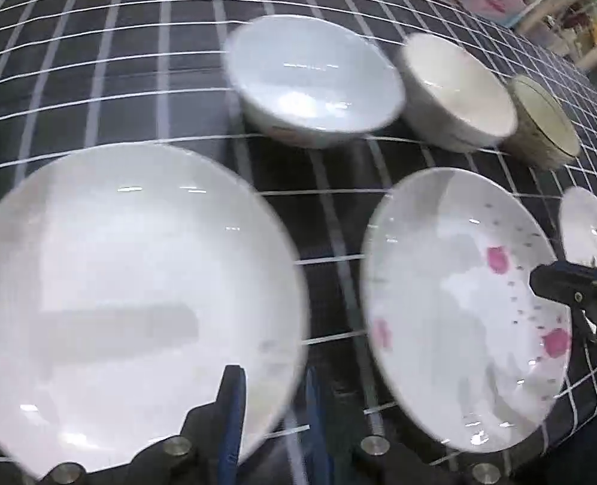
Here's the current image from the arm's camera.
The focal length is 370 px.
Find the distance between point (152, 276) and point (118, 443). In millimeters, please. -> 88 mm
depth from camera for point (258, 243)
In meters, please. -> 0.181 m
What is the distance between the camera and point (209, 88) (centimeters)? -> 24.8 cm
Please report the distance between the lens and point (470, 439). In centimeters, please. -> 17.4 cm
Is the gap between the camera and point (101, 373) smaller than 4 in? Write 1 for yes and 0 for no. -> 0
